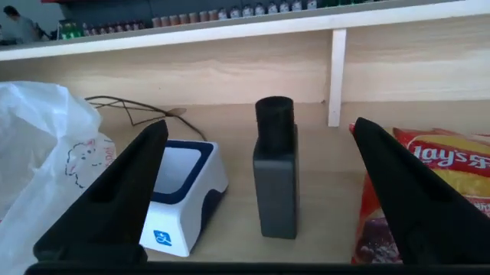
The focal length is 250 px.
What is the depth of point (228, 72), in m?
0.532
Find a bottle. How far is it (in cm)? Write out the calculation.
Position in the image: (276, 179)
Edge pixels: (253, 168), (296, 167)
Span in the image = √((296 - 253)² + (168 - 167)²) = 43 px
Real span ≈ 3.6 cm
Distance = focal length × real span / span in the image = 250 × 3.6 / 43 = 20.9 cm
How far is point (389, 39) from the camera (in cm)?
42.9
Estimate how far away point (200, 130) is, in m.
0.510
